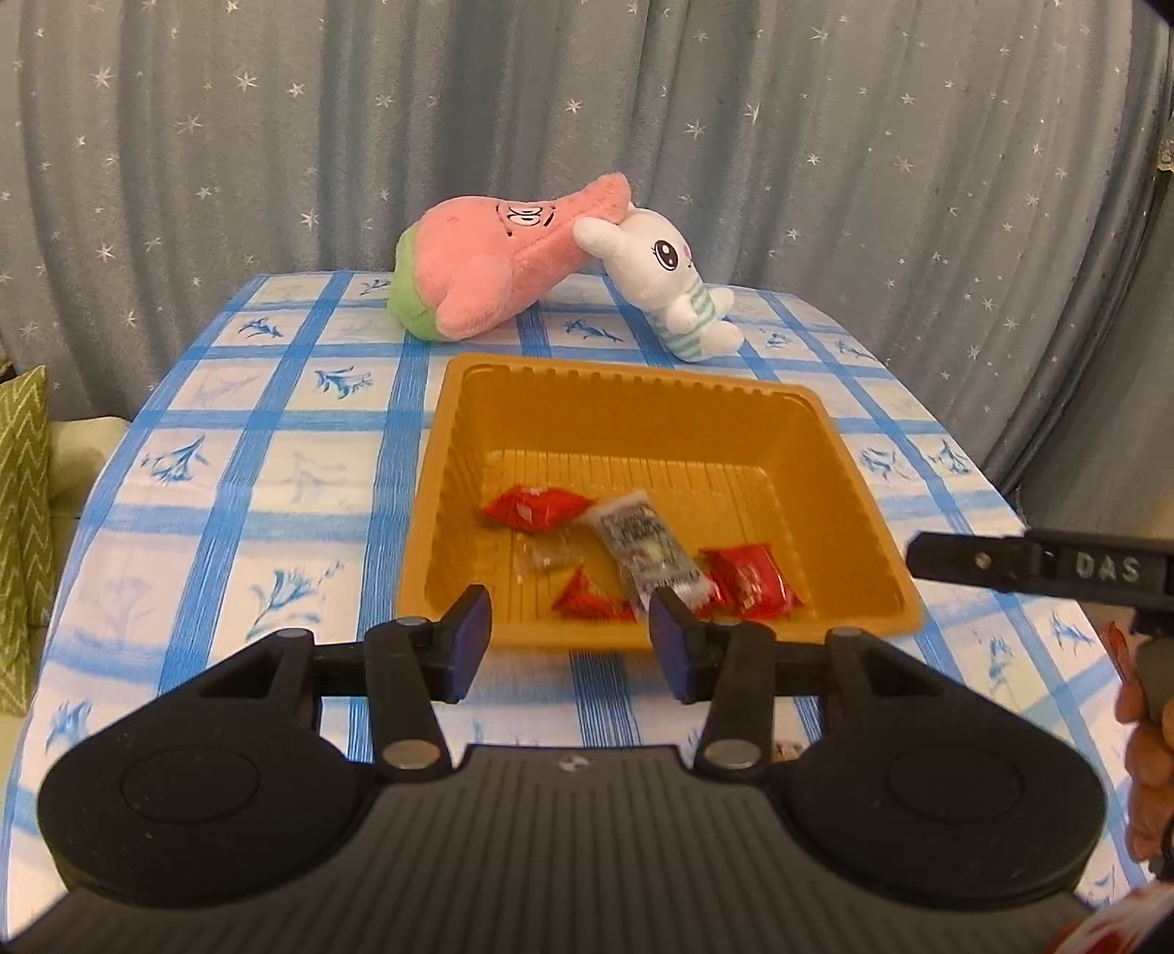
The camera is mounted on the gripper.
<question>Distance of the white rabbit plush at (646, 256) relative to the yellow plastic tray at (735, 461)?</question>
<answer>19 centimeters or so.</answer>
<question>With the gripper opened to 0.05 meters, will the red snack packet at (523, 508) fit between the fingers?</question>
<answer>yes</answer>
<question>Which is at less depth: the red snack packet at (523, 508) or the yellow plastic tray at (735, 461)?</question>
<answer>The red snack packet, it seems.</answer>
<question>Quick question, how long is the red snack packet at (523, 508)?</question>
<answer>Probably 6 centimeters.</answer>
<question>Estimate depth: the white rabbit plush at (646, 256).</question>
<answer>45 centimeters.</answer>
